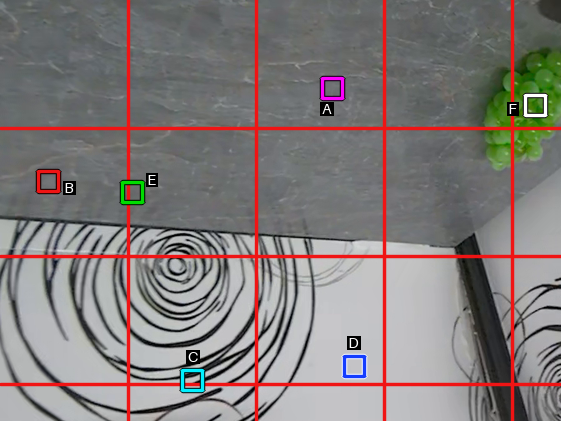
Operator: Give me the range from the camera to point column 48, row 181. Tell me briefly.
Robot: Around 57.7 cm.
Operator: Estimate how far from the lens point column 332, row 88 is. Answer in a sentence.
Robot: It's roughly 49.9 cm from the lens.
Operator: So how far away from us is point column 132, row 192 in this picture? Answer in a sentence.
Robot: It's 61.0 cm away.
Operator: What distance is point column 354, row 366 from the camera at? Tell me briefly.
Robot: Roughly 77.1 cm from the viewpoint.
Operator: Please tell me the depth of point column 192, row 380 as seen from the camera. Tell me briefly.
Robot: About 68.4 cm from the camera.
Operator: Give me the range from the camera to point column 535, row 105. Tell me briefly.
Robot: Depth: 48.2 cm.
